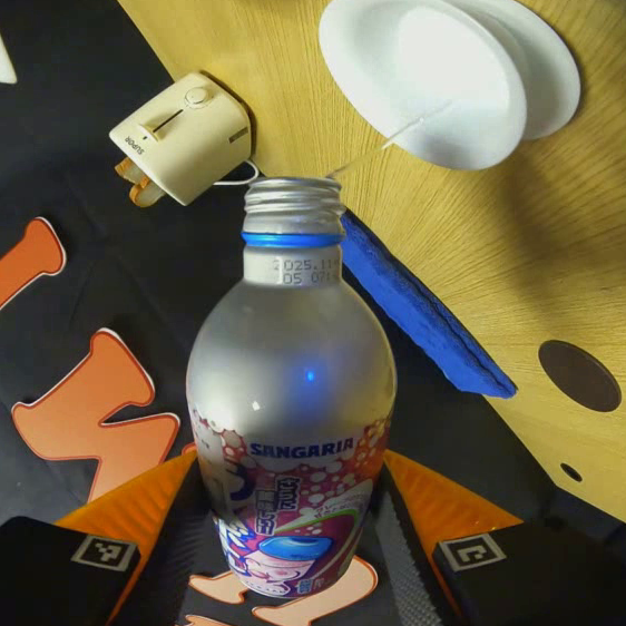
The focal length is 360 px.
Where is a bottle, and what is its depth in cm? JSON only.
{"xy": [290, 383], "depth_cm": 8.6}
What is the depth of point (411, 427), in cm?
48.1
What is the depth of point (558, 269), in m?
0.183
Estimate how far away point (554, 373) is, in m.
0.267
